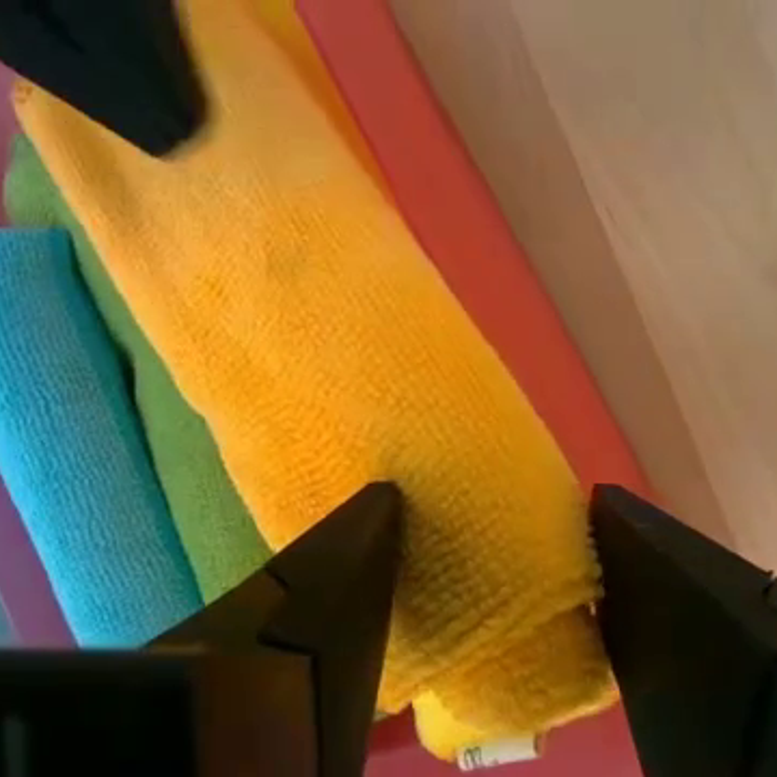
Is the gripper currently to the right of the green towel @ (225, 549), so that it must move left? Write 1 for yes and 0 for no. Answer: 1
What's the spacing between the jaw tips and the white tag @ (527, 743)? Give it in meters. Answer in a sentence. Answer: The distance separating the white tag @ (527, 743) from the fingertips is 0.032 m.
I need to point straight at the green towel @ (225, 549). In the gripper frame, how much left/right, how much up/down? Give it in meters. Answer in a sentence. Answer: The sideways and vertical offset from the gripper's axis to the green towel @ (225, 549) is 0.064 m to the left and 0.042 m down.
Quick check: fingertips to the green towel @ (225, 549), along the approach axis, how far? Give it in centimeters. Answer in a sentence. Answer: In the gripper's forward direction, the gap from the tips to the green towel @ (225, 549) measures 5.7 cm.
